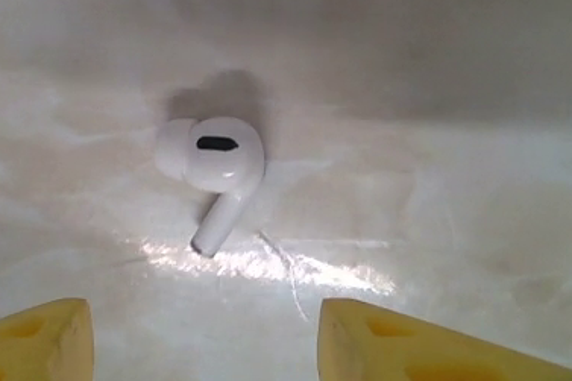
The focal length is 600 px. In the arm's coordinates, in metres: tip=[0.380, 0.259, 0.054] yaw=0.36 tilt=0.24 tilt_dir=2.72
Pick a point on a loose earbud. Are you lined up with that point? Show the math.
Loose earbud: pixel (216, 163)
Going straight down, the gripper lands at: (235, 213)
Gap right in the picture ≈ -0.003 m
Gap up in the picture ≈ 0.016 m
Picture right, in the arm's axes = (cos(yaw), sin(yaw)) = (cos(0.36), sin(0.36)) = (0.936, 0.352)
Picture up, in the arm's axes = (-sin(yaw), cos(yaw)) = (-0.352, 0.936)
Move = gap right × picture right + gap up × picture up = -0.003 × (0.936, 0.352) + 0.016 × (-0.352, 0.936) = (-0.008, 0.014) m
Target = tip + move = (0.380, 0.259) + (-0.008, 0.014) = (0.372, 0.273) m
Distance to move = √((-0.008)² + 0.014²) = 0.016 m
Lined up (within 0.02 m)? 0.016 < 0.02, so yes
